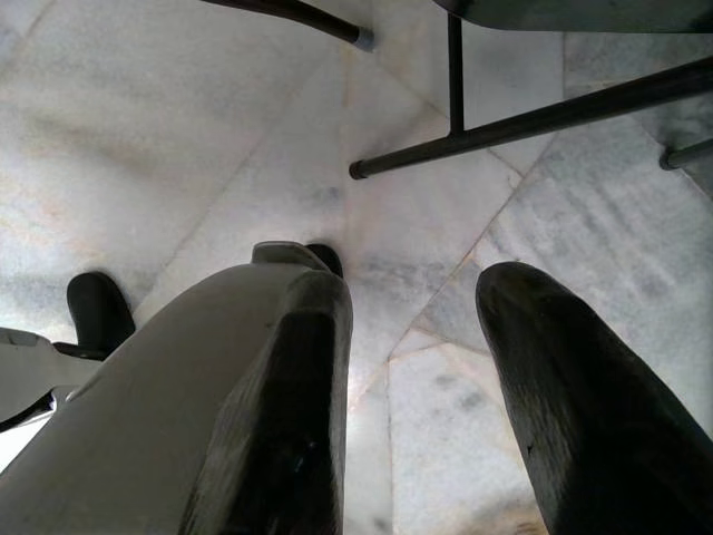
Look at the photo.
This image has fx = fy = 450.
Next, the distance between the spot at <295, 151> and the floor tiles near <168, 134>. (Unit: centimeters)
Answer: About 17.1 centimeters.
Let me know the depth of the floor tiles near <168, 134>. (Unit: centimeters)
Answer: About 60.5 centimeters.
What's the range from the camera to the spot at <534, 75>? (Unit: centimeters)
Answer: About 61.5 centimeters.
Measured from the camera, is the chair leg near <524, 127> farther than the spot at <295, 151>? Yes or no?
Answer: No.
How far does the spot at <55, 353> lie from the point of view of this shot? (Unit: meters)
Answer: About 0.416 meters.
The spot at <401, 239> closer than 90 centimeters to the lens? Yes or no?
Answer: Yes.
